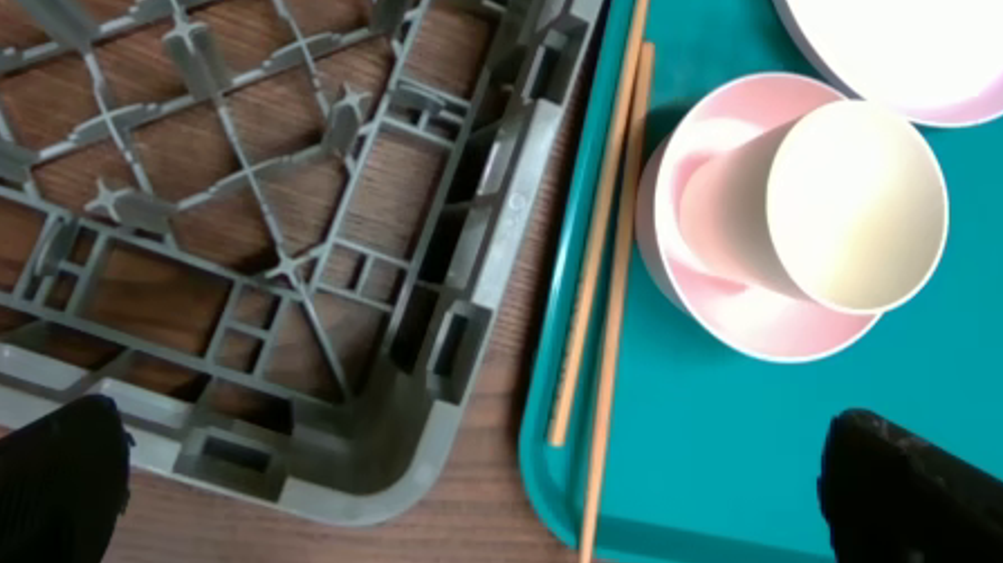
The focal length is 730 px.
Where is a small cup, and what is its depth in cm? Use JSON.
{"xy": [813, 214], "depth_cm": 26.0}
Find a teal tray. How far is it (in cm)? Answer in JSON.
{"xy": [977, 366], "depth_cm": 37.2}
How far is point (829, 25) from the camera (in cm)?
36.0
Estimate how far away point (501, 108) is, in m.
0.29
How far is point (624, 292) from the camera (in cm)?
32.9
